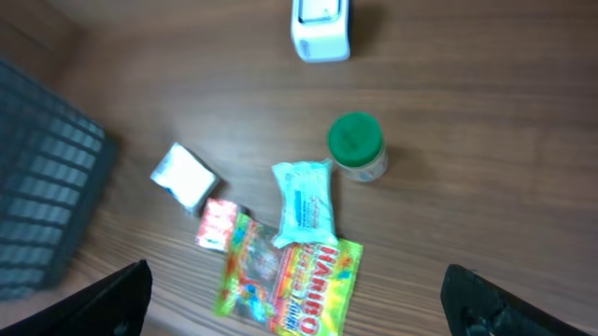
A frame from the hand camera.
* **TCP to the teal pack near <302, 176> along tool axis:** 31.8 centimeters
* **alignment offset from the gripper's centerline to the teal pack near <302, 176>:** 0.6 centimeters right, 12.2 centimeters down
